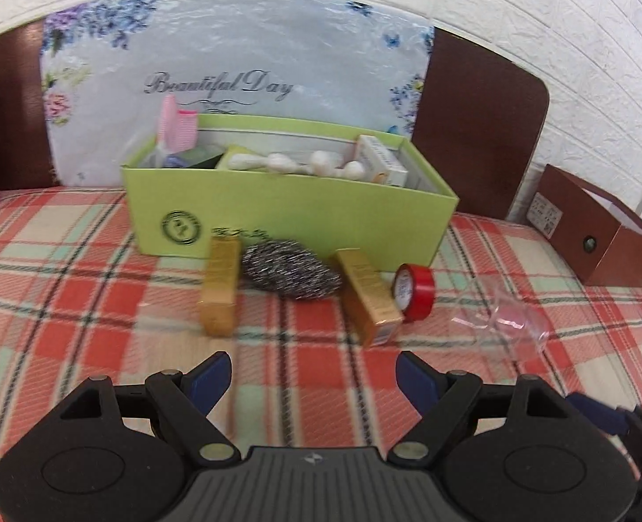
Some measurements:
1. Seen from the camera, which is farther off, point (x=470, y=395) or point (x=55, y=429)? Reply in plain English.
Point (x=470, y=395) sits farther back.
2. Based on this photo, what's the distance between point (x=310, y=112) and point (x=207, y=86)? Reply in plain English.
The distance is about 12.6 cm.
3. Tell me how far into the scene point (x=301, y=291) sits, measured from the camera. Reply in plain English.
24.5 cm, roughly.
